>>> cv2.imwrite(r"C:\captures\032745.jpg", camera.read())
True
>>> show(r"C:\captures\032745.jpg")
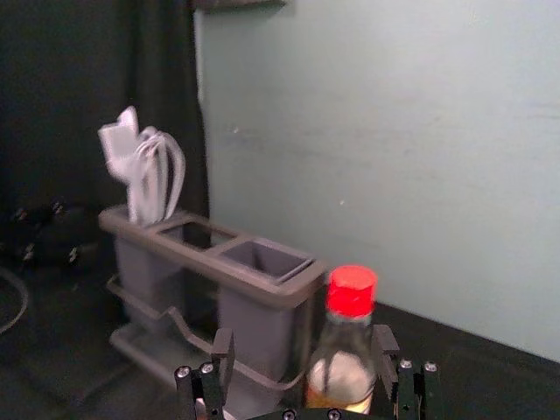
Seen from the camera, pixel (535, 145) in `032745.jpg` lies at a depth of 590 mm.
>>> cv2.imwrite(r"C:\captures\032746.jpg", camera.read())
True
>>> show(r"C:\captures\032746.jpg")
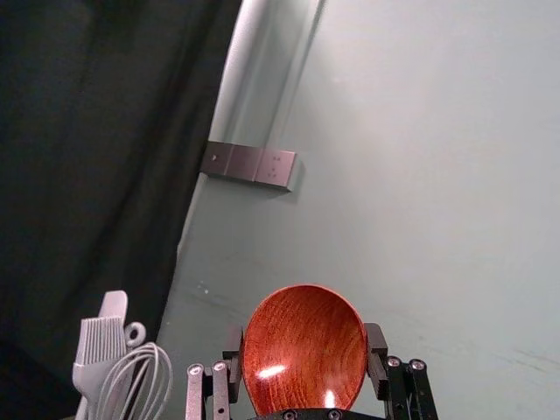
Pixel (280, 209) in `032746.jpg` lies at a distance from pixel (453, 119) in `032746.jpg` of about 416 mm.
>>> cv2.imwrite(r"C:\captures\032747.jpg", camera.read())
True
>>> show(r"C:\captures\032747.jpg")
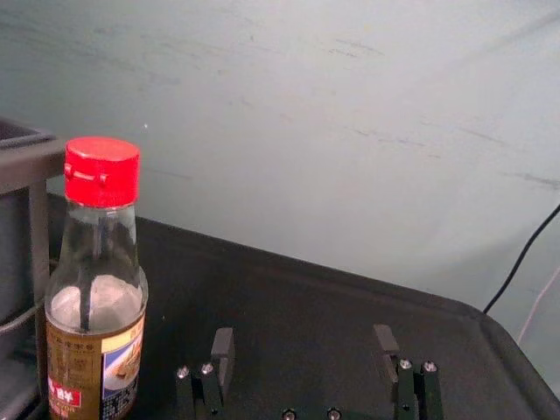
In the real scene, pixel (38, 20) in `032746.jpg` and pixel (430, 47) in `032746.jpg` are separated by 789 mm, point to point.
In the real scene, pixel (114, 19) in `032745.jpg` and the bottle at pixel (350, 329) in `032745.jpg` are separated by 865 mm, point to point.
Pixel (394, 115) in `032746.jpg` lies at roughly 750 mm from the camera.
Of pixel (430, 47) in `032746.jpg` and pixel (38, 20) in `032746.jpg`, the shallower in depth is pixel (38, 20) in `032746.jpg`.
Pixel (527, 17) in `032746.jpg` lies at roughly 678 mm from the camera.
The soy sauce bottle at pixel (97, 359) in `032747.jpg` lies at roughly 167 mm from the camera.
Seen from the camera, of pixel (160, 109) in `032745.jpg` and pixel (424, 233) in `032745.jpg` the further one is pixel (160, 109) in `032745.jpg`.
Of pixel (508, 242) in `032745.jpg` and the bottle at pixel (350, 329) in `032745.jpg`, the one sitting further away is pixel (508, 242) in `032745.jpg`.
